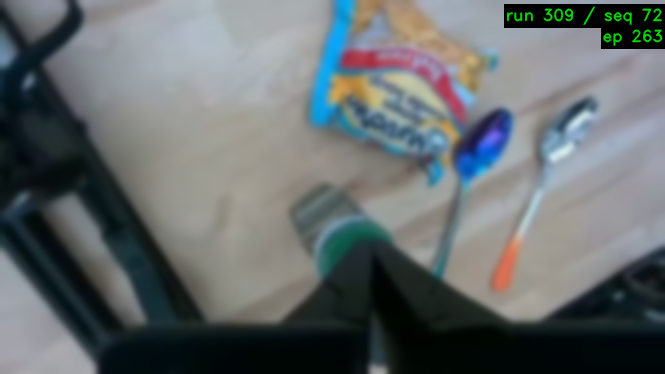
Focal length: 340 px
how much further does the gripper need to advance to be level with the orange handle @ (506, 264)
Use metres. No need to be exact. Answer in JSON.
{"value_m": 0.19}

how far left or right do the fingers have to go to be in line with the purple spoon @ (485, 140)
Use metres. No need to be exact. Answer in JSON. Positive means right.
{"right_m": 0.11}

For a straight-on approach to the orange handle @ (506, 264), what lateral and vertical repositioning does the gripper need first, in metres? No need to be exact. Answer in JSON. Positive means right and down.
{"right_m": 0.16, "down_m": 0.13}

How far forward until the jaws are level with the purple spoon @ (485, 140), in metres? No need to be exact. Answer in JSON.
{"value_m": 0.18}

